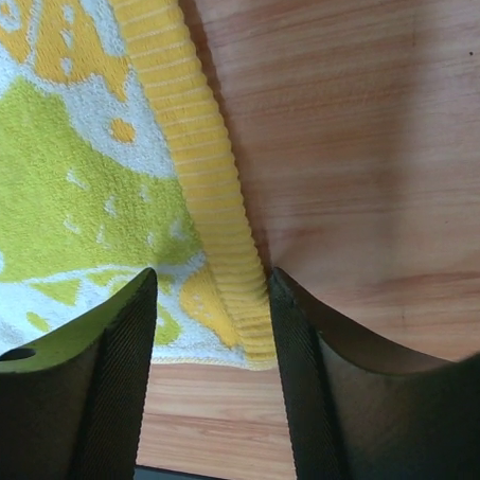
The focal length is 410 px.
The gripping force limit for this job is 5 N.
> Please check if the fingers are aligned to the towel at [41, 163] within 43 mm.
No.
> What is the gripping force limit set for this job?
The gripping force limit is 5 N.
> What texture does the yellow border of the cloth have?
The yellow border is ribbed, with ridges running across it.
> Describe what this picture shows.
A gripper's two dark fingers are positioned around the corner of a green, white and yellow towel lying on a wooden surface.
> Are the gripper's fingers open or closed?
Open
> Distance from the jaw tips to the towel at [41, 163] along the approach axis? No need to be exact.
25 mm more.
